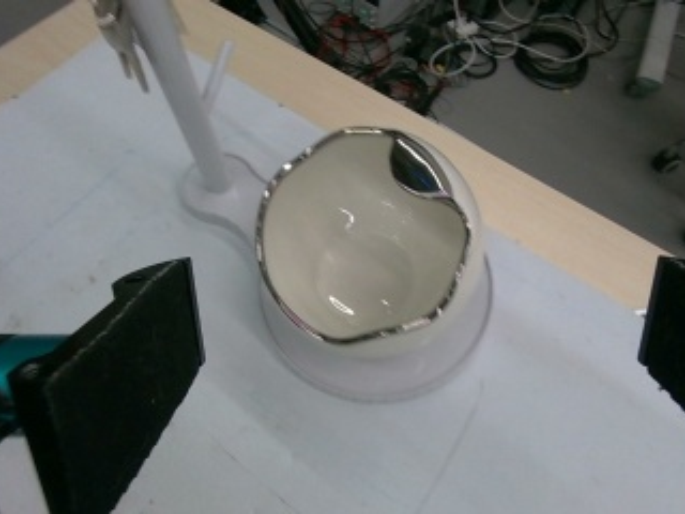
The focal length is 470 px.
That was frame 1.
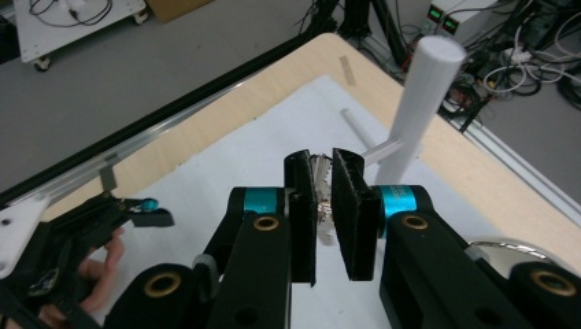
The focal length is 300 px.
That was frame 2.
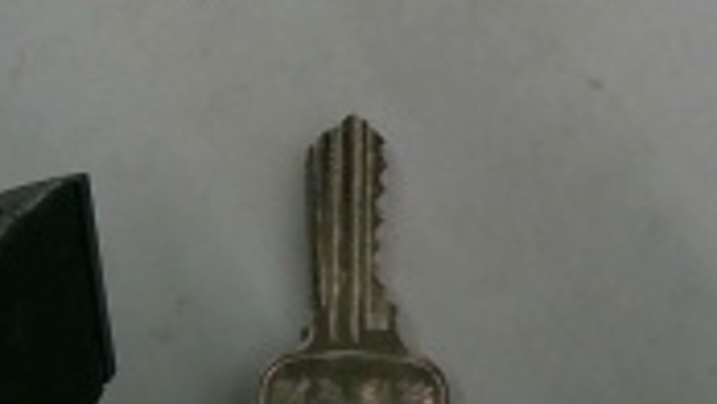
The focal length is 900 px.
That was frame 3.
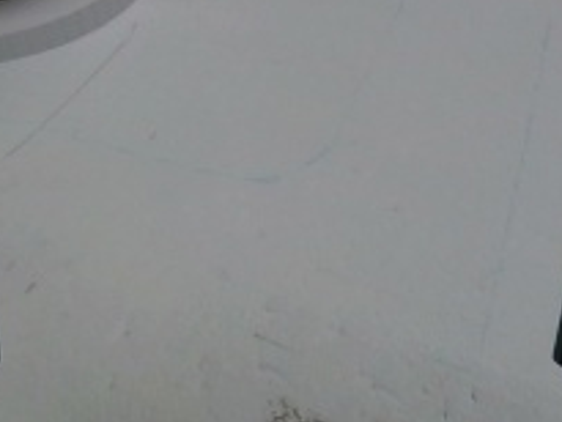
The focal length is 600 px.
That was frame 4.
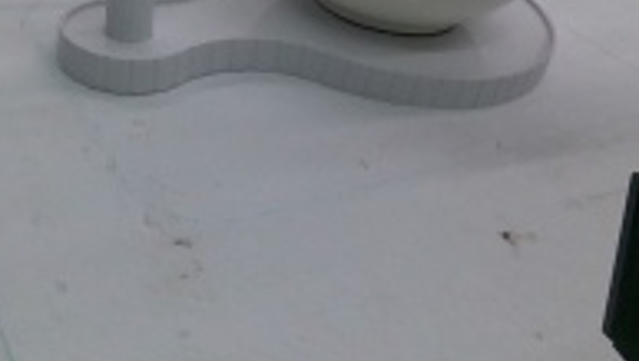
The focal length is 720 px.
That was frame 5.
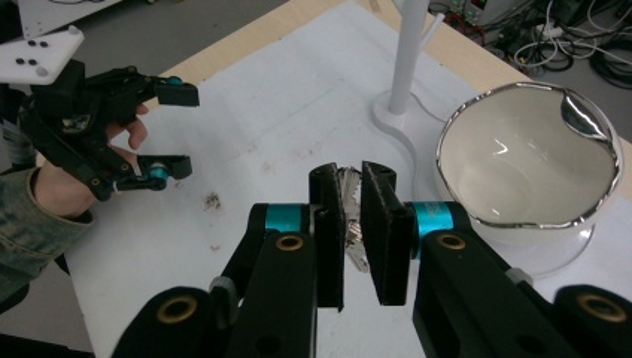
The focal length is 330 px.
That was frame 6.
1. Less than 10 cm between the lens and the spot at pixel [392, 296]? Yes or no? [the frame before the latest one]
No
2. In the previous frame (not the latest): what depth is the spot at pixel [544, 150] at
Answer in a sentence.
Along the camera's viewing axis, the spot at pixel [544, 150] is 32.0 cm out.
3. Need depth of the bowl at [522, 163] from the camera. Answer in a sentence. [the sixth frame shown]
From where the picture was taken, the bowl at [522, 163] is about 31.5 cm away.
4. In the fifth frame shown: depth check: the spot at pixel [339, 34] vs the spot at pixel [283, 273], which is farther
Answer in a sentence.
Of the spot at pixel [339, 34] and the spot at pixel [283, 273], the more distant from the viewpoint is the spot at pixel [339, 34].
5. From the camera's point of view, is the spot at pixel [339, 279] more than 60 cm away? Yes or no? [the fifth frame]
No
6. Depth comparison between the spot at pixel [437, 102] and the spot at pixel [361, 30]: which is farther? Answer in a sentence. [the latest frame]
When the spot at pixel [437, 102] and the spot at pixel [361, 30] are compared by camera distance, the farther is the spot at pixel [361, 30].
